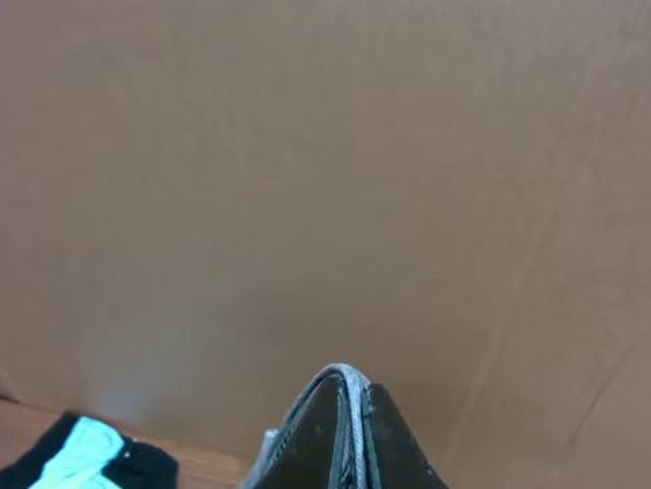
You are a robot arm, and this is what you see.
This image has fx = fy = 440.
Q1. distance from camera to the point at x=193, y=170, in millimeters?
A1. Approximately 408 millimeters.

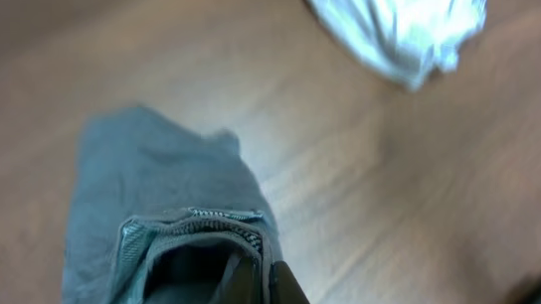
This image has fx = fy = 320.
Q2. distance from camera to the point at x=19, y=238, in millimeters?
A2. Approximately 419 millimeters.

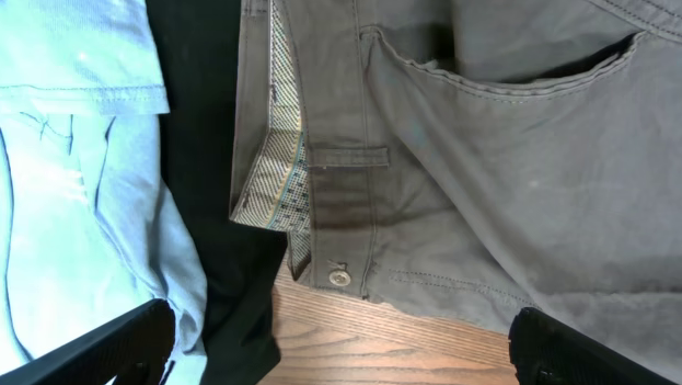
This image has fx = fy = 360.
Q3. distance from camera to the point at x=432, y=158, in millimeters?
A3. Approximately 213 millimeters.

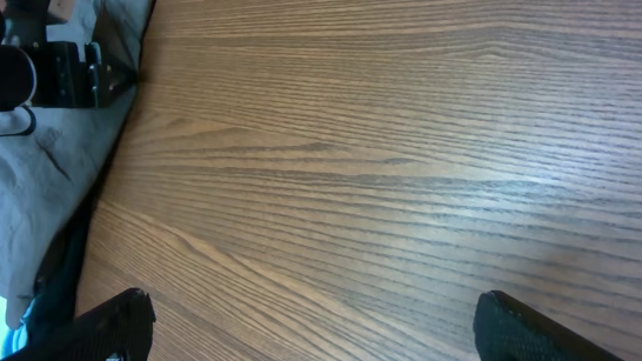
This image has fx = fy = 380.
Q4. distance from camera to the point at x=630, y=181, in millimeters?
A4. Approximately 222 millimeters.

